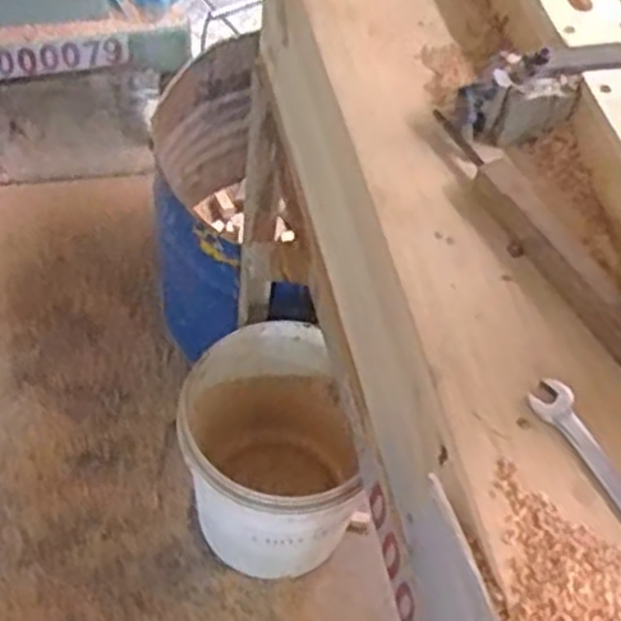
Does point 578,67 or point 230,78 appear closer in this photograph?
point 578,67

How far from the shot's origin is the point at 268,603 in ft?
4.621

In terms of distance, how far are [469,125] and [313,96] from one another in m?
0.184

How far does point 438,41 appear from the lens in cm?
78.5

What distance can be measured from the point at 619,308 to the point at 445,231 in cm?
13.2

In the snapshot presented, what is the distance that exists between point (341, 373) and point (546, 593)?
0.336 meters

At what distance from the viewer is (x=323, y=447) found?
1574mm

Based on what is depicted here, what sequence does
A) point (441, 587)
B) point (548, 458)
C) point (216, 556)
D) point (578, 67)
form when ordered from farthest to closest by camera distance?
point (216, 556) → point (578, 67) → point (441, 587) → point (548, 458)

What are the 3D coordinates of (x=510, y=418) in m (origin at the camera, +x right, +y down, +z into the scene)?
(0.127, 0.070, 0.554)

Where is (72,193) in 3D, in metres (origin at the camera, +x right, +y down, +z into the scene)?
(-0.518, -0.250, 1.886)

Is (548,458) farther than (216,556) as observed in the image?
No

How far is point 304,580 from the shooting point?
1438mm

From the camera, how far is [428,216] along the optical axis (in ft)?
2.147

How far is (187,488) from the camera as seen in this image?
1.442 meters

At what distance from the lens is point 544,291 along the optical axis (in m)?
0.621

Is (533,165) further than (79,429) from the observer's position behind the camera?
No

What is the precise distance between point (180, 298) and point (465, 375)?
1.029 metres

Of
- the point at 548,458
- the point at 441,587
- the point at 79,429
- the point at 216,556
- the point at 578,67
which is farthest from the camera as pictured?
the point at 79,429

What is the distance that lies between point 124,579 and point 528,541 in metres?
1.011

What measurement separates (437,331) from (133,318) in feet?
3.817

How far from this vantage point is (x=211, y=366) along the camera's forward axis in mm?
1320

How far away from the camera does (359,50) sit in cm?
76.1

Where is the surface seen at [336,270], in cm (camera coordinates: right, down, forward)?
(2.3, -3.4, 77.6)
